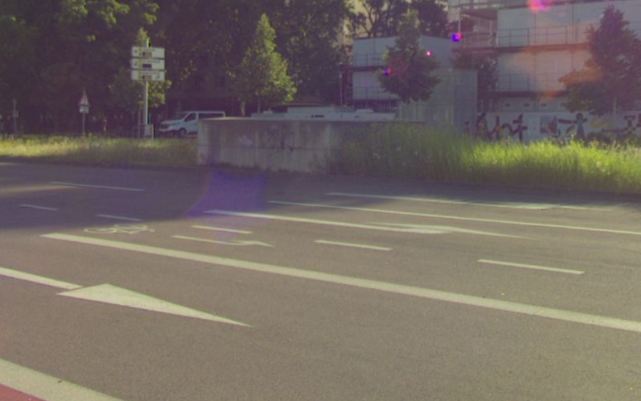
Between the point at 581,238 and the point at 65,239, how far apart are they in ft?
19.3

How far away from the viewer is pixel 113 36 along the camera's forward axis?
66.7m

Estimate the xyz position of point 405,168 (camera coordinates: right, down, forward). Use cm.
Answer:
(158, -59, 1552)

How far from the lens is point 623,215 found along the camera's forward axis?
11013 mm

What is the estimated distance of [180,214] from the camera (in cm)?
1188

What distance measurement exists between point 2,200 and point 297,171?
18.9 feet

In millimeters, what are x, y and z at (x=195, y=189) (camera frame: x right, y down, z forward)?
(-2358, -222, 15569)

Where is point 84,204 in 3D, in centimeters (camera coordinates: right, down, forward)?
(-382, 5, 1335)

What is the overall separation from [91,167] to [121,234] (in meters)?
11.5

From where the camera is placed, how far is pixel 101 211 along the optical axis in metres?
12.3

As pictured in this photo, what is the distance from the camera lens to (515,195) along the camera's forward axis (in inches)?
532

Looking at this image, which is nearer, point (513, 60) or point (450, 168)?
point (450, 168)

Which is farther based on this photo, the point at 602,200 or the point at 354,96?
the point at 354,96

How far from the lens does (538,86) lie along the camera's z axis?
5230cm

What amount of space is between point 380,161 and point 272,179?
242 centimetres

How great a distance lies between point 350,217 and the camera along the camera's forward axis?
11187 millimetres

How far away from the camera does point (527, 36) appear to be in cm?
5242

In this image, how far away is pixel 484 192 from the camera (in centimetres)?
1405

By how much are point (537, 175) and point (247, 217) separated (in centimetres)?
514

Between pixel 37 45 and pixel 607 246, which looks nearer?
pixel 607 246

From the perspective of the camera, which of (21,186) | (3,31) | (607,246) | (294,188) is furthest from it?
(3,31)

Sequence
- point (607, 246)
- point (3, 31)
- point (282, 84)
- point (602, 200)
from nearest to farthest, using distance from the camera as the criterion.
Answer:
point (607, 246)
point (602, 200)
point (282, 84)
point (3, 31)

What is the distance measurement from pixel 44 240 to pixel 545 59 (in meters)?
46.6
